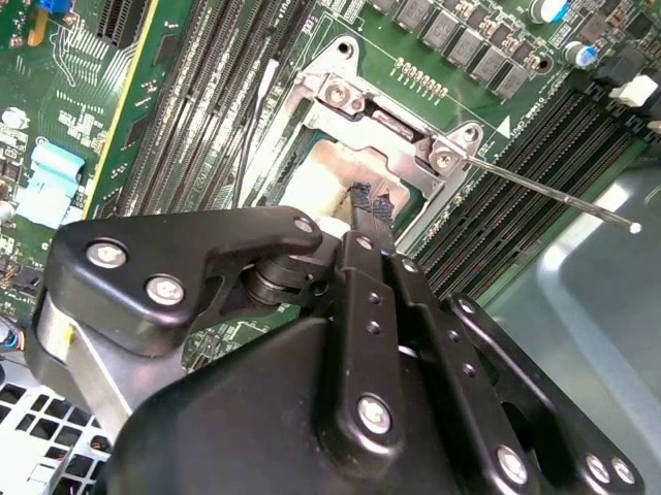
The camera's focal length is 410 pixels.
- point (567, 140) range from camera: 15.2 cm
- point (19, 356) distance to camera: 23.9 cm
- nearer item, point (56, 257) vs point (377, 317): Point (56, 257)
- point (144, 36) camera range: 10.8 cm
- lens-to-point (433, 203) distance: 16.7 cm
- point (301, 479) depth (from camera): 5.5 cm
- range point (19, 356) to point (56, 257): 23.0 cm
